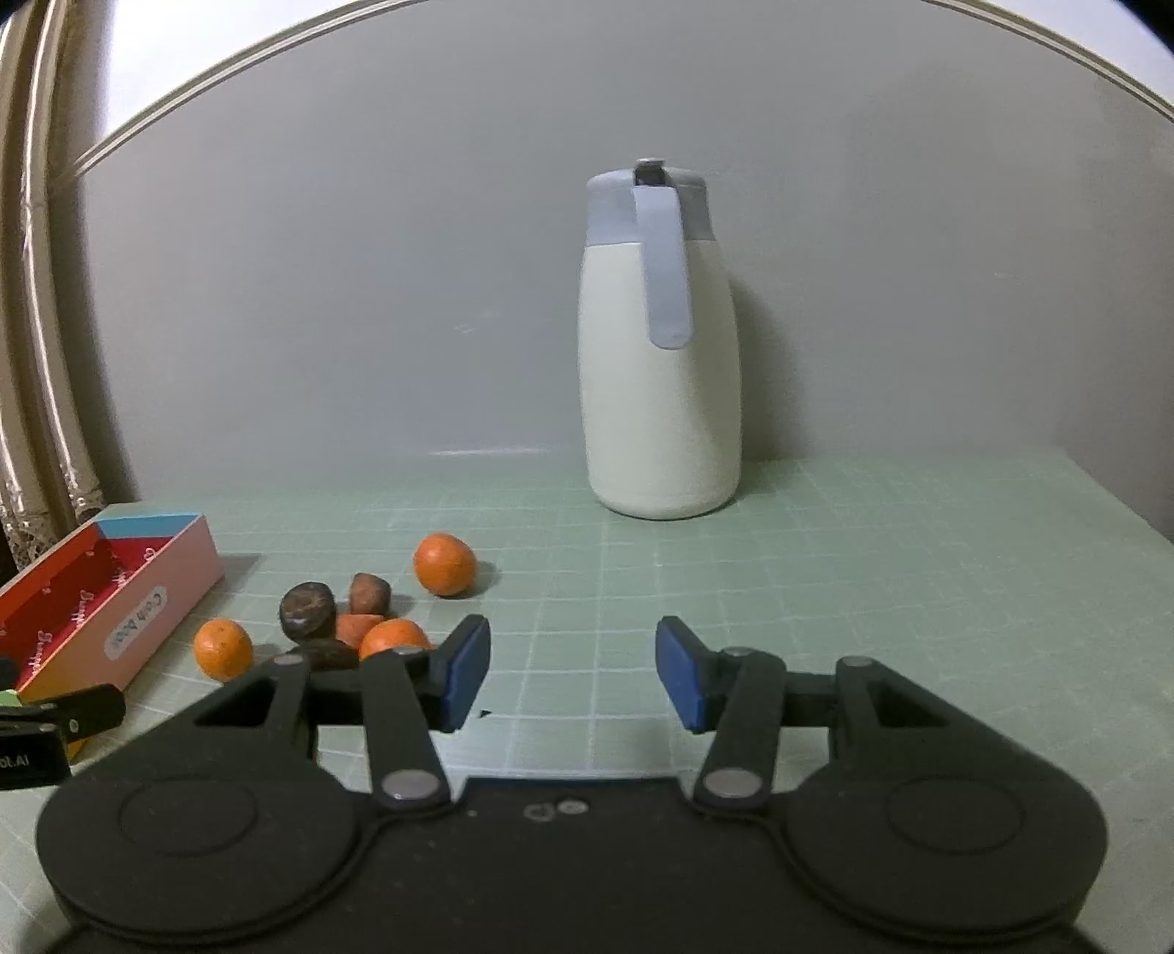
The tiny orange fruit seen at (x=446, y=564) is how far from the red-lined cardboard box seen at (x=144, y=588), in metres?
0.224 m.
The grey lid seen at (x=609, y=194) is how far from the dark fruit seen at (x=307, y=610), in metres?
0.341 m.
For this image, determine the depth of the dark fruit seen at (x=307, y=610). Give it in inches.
12.0 in.
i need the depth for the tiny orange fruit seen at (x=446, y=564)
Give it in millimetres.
332 mm.
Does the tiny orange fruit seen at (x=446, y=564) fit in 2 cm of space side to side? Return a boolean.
False
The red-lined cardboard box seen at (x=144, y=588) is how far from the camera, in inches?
11.4 in.
